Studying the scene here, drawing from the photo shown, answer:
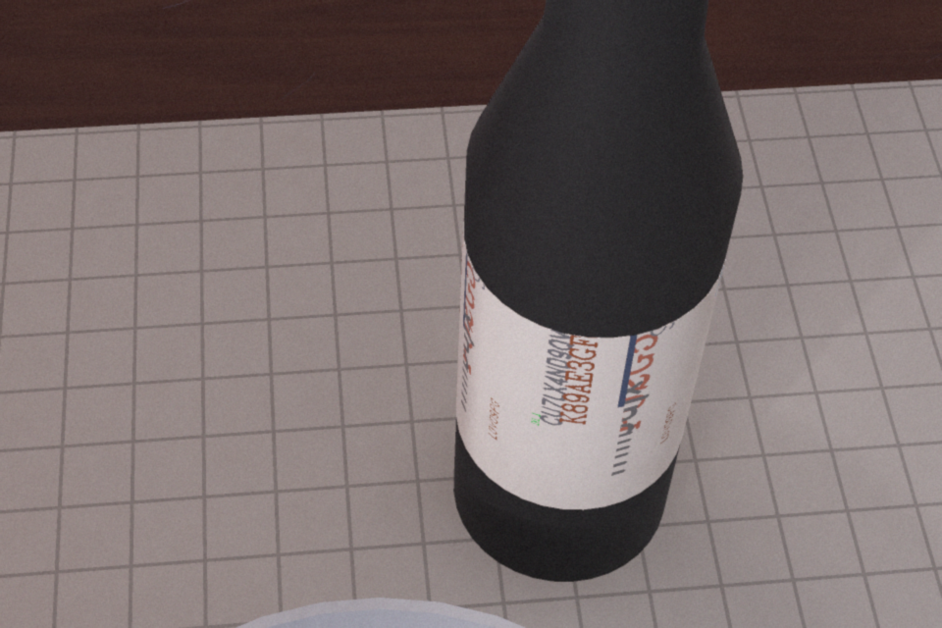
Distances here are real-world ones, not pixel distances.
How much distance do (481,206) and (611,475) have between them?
0.092 m

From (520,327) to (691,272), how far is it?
0.040 metres

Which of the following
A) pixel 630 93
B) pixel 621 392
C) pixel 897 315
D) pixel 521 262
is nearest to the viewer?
pixel 630 93

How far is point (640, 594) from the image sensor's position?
459 mm

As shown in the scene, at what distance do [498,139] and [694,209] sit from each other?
0.043 metres

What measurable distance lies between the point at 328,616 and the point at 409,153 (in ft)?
0.632

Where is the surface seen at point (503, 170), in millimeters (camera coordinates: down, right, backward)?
(-30, 7, -349)

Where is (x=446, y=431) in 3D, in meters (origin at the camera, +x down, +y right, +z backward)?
(0.034, -0.007, -0.487)

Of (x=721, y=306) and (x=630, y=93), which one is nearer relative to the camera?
(x=630, y=93)

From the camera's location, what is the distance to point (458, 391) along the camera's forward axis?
16.94 inches

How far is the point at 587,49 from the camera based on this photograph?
32.0cm

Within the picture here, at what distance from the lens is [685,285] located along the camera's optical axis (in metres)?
0.360

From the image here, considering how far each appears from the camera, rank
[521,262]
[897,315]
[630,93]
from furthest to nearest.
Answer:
[897,315]
[521,262]
[630,93]

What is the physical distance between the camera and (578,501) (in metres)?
0.425

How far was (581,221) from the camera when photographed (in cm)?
34.2

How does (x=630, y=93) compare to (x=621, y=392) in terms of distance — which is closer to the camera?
(x=630, y=93)

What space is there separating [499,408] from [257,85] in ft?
1.706

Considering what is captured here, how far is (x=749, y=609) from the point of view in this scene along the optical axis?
45.7 cm

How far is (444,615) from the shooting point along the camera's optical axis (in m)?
0.403

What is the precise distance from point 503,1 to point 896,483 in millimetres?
443

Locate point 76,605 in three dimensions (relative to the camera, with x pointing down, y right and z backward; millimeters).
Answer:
(78, -105, -452)

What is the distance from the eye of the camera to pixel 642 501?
43.7cm

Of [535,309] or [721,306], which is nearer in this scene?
[535,309]
